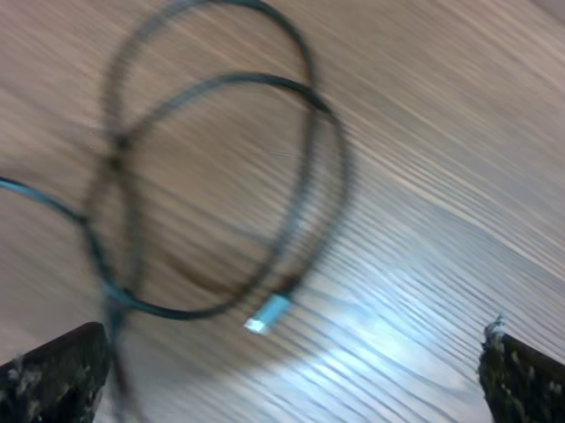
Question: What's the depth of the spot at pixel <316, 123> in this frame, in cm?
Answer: 25.0 centimeters

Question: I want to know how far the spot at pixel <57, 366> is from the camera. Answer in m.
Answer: 0.077 meters

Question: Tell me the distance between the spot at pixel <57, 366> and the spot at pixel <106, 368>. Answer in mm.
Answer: 23 millimeters

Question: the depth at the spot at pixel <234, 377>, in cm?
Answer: 22.4 centimeters

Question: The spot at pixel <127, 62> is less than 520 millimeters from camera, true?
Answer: Yes

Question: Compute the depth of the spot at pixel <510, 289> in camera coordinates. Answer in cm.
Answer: 24.2 centimeters

